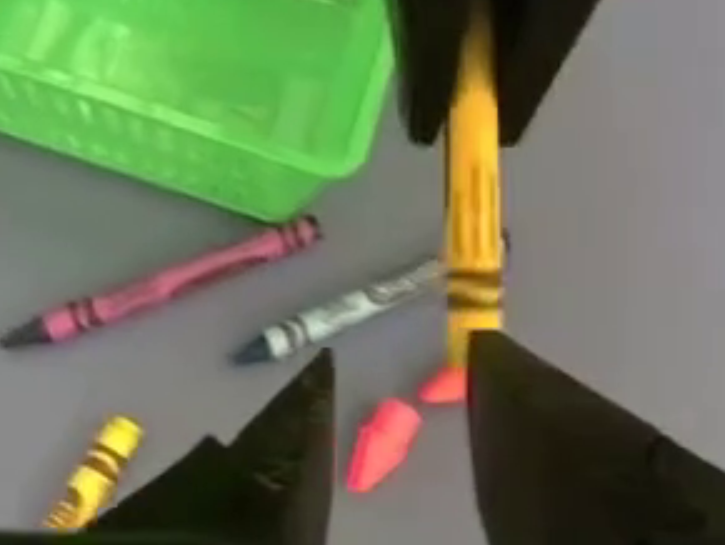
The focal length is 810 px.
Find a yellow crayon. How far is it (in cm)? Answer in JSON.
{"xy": [93, 478], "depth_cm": 19.4}
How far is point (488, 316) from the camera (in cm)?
11.7
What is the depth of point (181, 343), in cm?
22.0
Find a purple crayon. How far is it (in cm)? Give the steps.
Pixel: (283, 241)
Opposite edges: (1, 346), (319, 227)
Apparent size = sqrt((319 - 1)^2 + (346 - 227)^2) = 340 px
Actual size ≈ 9.2 cm
Distance from the camera = focal length * actual size / apparent size = 810 * 9.2 / 340 = 21.9 cm
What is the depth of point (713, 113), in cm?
28.5
